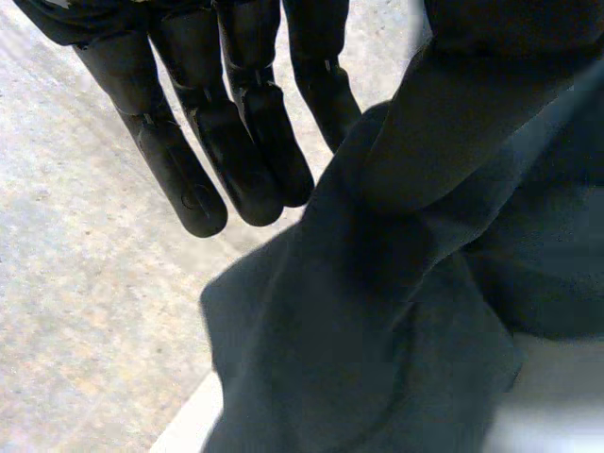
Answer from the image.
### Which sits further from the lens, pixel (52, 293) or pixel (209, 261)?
pixel (209, 261)

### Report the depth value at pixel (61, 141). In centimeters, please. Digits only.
56.7

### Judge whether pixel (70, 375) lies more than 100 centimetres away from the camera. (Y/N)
N

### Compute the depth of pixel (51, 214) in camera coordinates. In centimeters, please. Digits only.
55.6

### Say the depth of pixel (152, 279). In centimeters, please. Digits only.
61.3

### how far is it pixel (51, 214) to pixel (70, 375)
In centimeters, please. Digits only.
24.4

